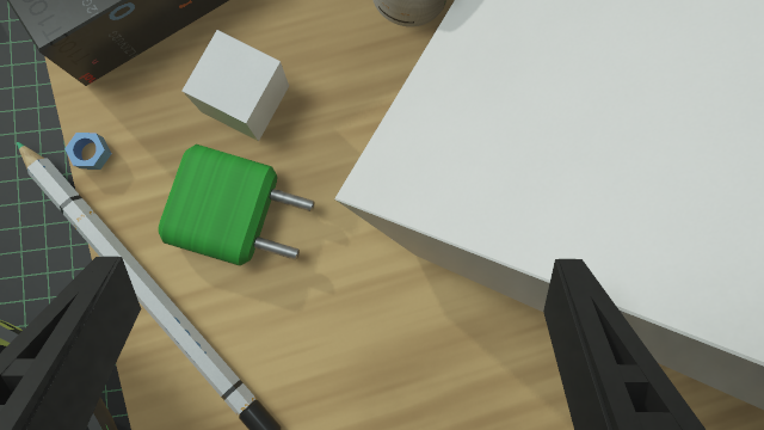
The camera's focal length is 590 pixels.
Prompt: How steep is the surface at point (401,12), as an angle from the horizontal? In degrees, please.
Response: About 88°.

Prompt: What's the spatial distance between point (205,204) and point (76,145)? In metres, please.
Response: About 0.058 m.

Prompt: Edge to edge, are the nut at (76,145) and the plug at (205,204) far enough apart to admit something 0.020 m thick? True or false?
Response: True.

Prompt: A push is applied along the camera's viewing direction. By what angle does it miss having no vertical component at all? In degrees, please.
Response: About 83°.

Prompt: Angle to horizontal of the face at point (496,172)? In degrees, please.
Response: About 52°.

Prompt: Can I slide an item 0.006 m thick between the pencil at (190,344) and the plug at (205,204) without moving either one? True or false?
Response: True.

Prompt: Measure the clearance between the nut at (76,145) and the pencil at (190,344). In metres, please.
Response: About 0.006 m.

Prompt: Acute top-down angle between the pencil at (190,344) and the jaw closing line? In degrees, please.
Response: About 47°.

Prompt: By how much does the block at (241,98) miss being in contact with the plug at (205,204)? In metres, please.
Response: About 0.009 m.

